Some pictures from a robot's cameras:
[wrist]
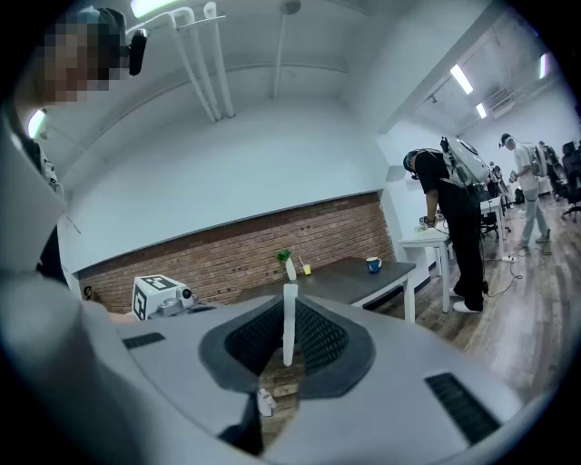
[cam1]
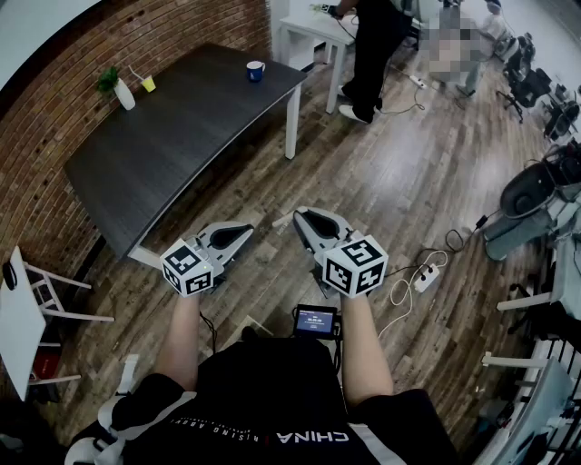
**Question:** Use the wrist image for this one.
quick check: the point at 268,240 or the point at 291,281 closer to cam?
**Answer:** the point at 291,281

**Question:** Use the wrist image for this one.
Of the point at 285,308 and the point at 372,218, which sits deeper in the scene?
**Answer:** the point at 372,218

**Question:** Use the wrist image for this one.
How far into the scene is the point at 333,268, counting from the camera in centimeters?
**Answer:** about 121 centimetres

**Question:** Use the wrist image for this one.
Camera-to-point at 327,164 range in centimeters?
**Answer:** about 144 centimetres

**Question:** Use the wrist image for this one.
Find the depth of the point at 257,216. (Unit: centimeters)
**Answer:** about 133 centimetres

